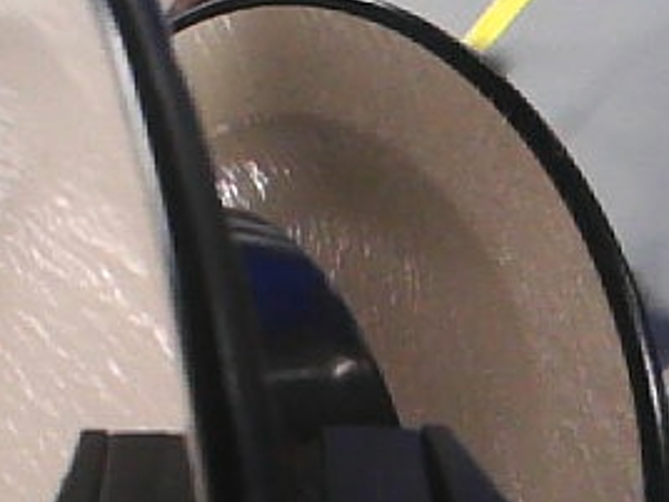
> From where this photo was taken, how far away is point x=46, y=146 in cm?
19.0 cm.
> I need to know which is nearer the camera, point x=403, y=88 or point x=215, y=228.
Point x=215, y=228 is the nearer one.
> Looking at this photo, what's the depth of point x=76, y=166 in cm?
The depth is 18.7 cm.
> Next: point x=650, y=413 or point x=443, y=490, which is closer to the camera?
Point x=443, y=490.
> How far away from the viewer does point x=136, y=278 sit in cm?
It's roughly 18.6 cm from the lens.
